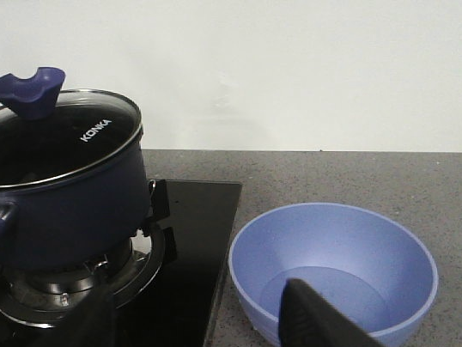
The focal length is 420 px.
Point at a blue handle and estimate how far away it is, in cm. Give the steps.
Position in the image: (30, 98)
Edges: (25, 79), (34, 119)
Span in pixels = √((34 − 25)² + (119 − 79)²) = 41 px
Actual span ≈ 3.4 cm
Depth = focal length × actual span / span in pixels = 420 × 3.4 / 41 = 34.8 cm
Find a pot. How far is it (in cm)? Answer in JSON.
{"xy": [45, 178], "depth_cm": 30.6}
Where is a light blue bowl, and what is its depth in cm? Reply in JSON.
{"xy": [364, 262], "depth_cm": 36.5}
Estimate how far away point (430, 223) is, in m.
0.459
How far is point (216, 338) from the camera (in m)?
0.357
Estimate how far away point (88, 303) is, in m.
0.098
